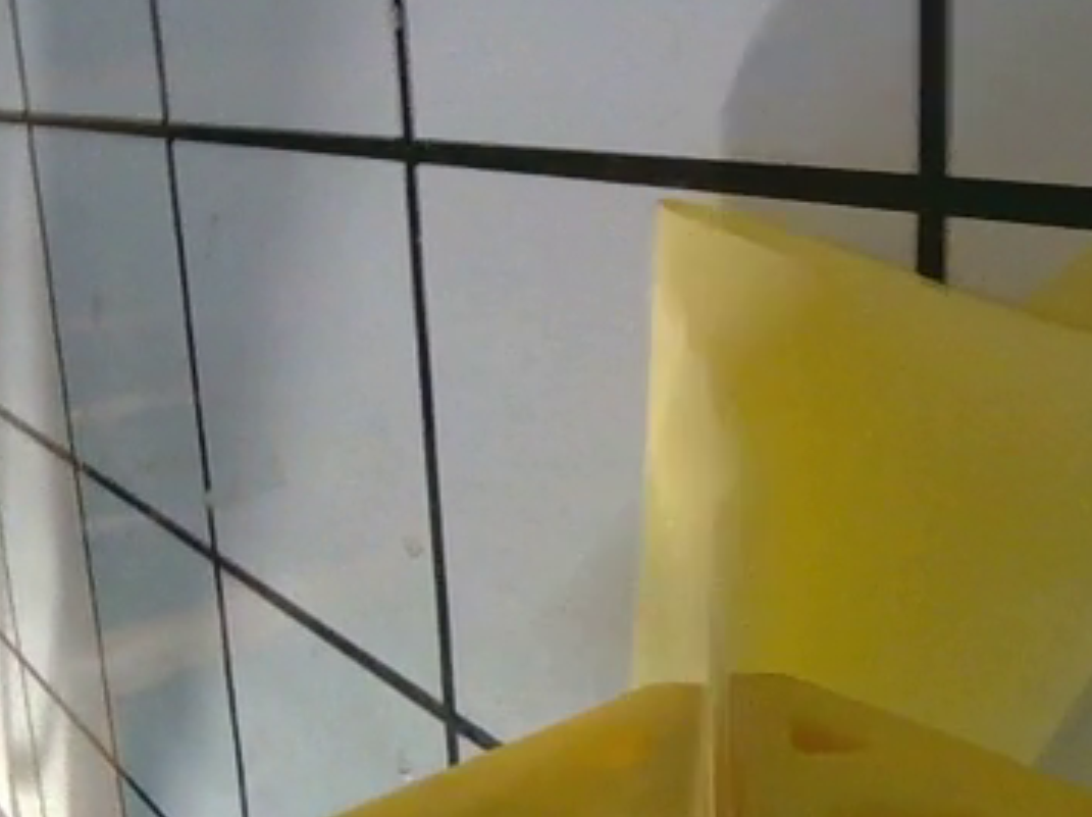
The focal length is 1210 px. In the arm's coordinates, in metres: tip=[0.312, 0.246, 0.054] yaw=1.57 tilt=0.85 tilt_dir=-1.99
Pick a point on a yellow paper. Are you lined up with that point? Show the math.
Yellow paper: at (922, 491)
Spot straight below the gripper: (1011, 591)
Offset right in the image ≈ -0.010 m
Offset up in the image ≈ 0.008 m
Image right, in the arm's axes = (cos(yaw), sin(yaw)) = (cos(1.57), sin(1.57)) = (0.001, 1.000)
Image up, in the arm's axes = (-sin(yaw), cos(yaw)) = (-1.000, 0.001)
Move = offset right * image right + offset up * image up = -0.010 * (0.001, 1.000) + 0.008 * (-1.000, 0.001) = (-0.008, -0.010) m
New position = tip + move = (0.312, 0.246) + (-0.008, -0.010) = (0.304, 0.236) m
Length of the move = sqrt((-0.008)^2 + (-0.010)^2) = 0.013 m
Lined up (within 0.02 m)? 0.013 < 0.02, so yes
